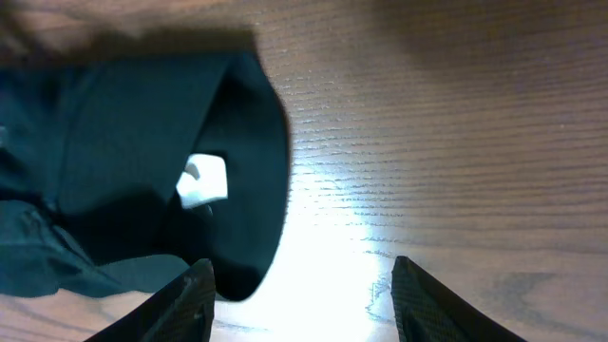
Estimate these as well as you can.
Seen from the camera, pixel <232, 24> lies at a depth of 7.3 in.
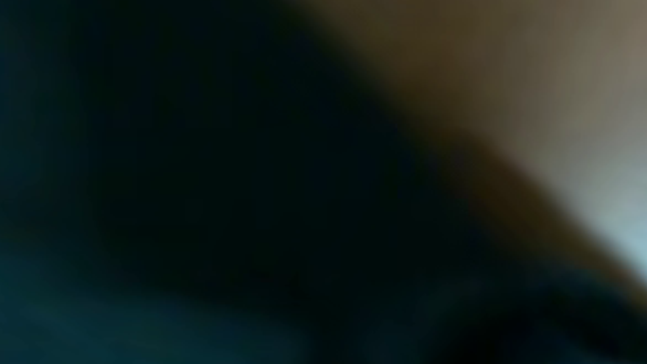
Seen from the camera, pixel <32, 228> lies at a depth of 4.6 in.
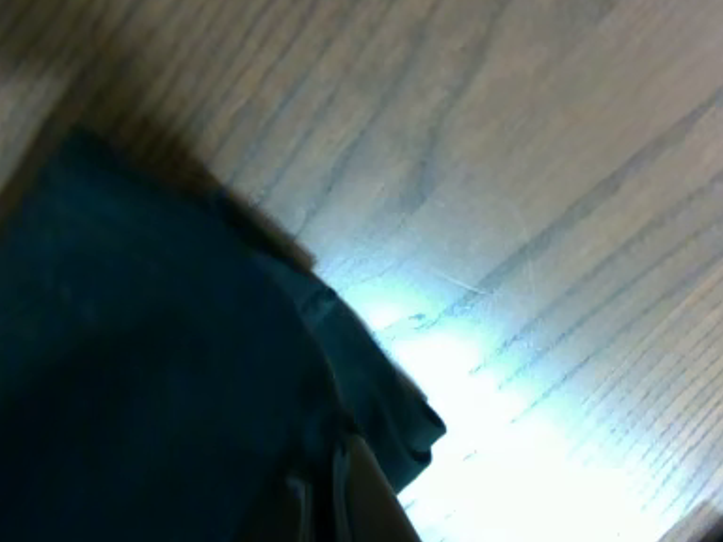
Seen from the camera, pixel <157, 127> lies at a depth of 6.1 in.
